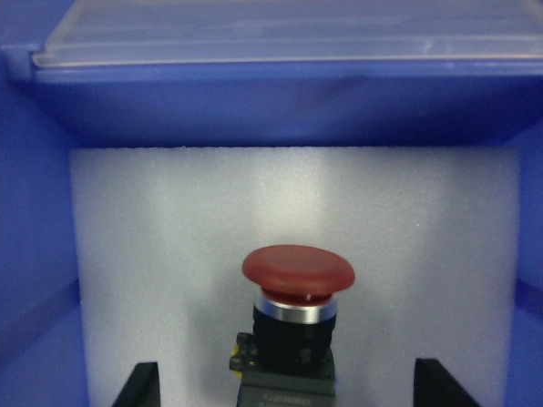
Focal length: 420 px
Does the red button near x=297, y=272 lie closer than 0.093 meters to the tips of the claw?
Yes
